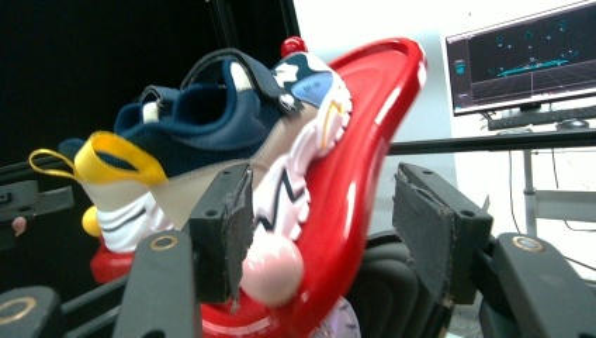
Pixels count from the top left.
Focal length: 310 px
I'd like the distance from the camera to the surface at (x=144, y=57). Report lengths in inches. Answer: Approximately 46.5 inches.
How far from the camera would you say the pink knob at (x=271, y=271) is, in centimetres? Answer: Roughly 13.2 centimetres from the viewpoint.
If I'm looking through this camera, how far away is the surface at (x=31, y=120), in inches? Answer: 36.5 inches from the camera.
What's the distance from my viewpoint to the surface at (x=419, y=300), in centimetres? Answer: The camera is 30.8 centimetres from the surface at (x=419, y=300).
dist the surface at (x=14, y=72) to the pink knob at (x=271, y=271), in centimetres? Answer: That's roughly 117.3 centimetres.
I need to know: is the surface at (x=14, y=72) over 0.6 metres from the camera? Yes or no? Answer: yes
